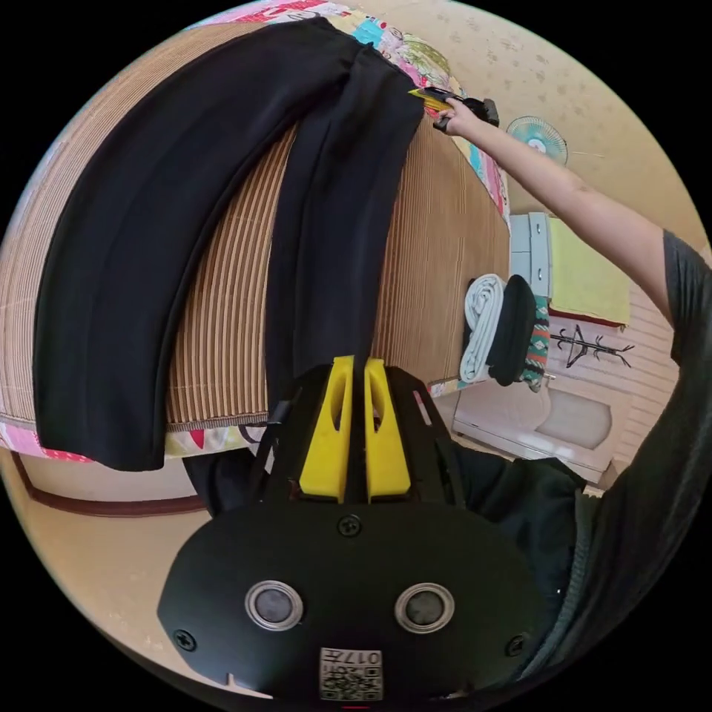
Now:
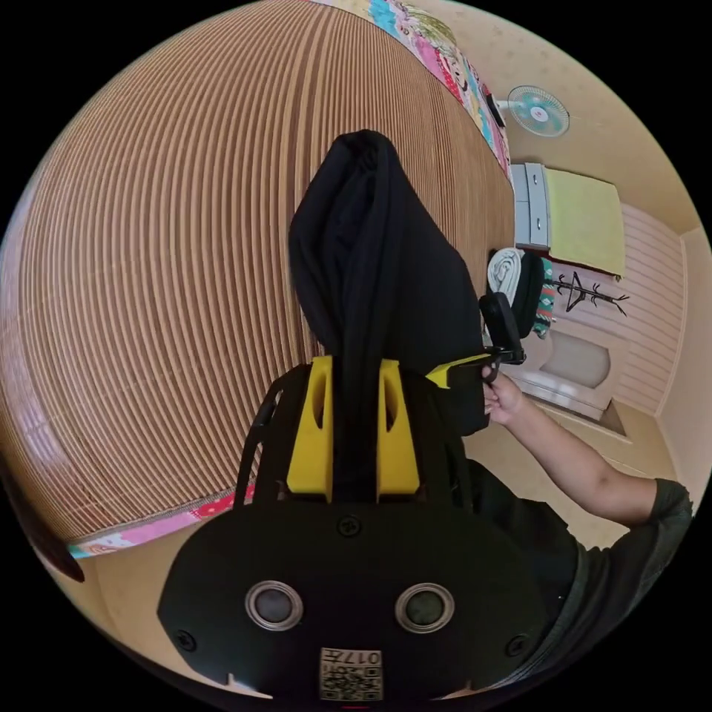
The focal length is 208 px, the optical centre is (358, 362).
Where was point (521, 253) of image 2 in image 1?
[504, 281]
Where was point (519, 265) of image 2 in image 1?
[501, 294]
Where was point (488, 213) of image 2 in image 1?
[466, 238]
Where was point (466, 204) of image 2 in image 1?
[426, 213]
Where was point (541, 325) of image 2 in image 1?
[532, 373]
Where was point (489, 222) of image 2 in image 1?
[468, 249]
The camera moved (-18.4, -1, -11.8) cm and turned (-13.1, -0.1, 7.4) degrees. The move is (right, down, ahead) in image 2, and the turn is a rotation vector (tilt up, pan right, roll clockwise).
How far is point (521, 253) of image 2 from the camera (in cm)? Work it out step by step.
Same point in image 1: (504, 281)
Lens distortion: too large to triangulate
Estimated depth ≈ 54.9 cm
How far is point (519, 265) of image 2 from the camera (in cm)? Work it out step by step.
Same point in image 1: (501, 294)
Lens distortion: too large to triangulate
Estimated depth ≈ 55.2 cm
